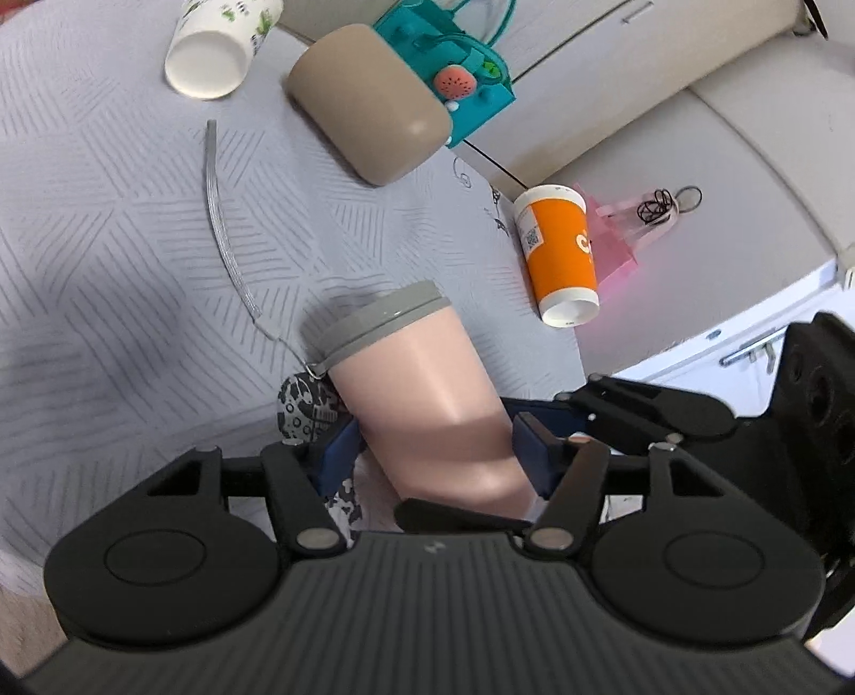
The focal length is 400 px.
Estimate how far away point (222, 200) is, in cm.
17.5
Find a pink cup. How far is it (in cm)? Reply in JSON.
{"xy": [405, 368], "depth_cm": 14.6}
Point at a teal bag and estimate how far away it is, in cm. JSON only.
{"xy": [422, 32], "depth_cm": 54.8}
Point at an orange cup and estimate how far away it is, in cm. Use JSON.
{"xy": [548, 213], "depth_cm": 39.5}
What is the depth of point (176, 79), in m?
0.164
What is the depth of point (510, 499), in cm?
15.2
